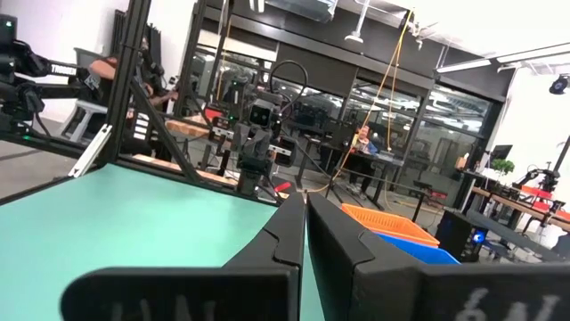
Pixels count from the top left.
Query: Would you say pixel (x=339, y=44) sits under 270 cm away from the camera?
(A) No (B) Yes
Result: (A) No
Query: Pixel (x=506, y=92) vs pixel (x=536, y=121): how much deeper into the scene is the first?
(A) 184 cm (B) 104 cm (C) 33 cm (D) 59 cm
Result: (D) 59 cm
Query: How far from the camera would you say pixel (x=468, y=164) is?
(A) 364 cm (B) 541 cm
Result: (A) 364 cm
Query: what depth is pixel (x=480, y=193) at
(A) 155 cm (B) 306 cm (C) 429 cm (D) 218 cm
Result: (B) 306 cm
Query: Range to pixel (x=367, y=31)?
(A) 390 cm (B) 110 cm (C) 207 cm (D) 735 cm
Result: (A) 390 cm
Query: Estimate the distance between the camera and pixel (x=464, y=140).
(A) 878 cm (B) 426 cm (C) 1811 cm (D) 207 cm
Result: (B) 426 cm
Query: Pixel (x=367, y=31) from pixel (x=464, y=140), distance?
(A) 457 cm (B) 213 cm (C) 312 cm
Result: (B) 213 cm
